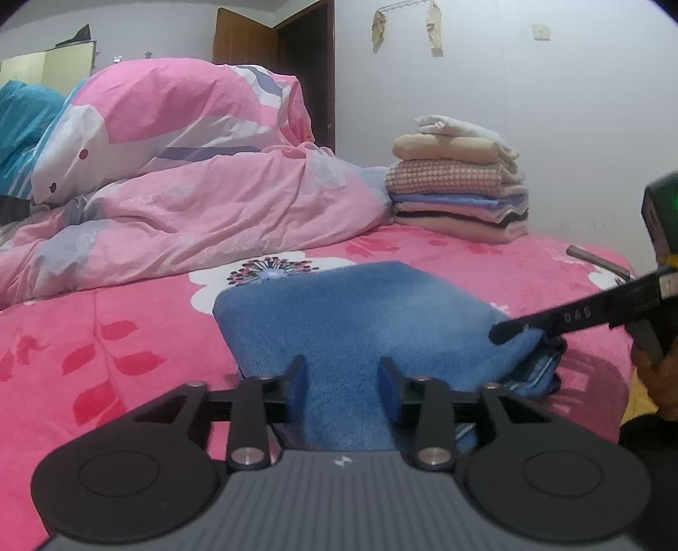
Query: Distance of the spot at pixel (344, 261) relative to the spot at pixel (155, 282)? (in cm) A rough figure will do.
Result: approximately 30 centimetres
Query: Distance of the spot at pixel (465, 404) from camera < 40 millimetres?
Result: no
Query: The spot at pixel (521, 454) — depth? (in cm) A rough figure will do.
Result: approximately 6 centimetres
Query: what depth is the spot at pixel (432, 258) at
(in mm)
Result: approximately 509 millimetres
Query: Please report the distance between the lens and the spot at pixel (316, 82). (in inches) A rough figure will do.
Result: approximately 80 inches
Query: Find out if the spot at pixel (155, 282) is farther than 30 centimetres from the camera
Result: yes
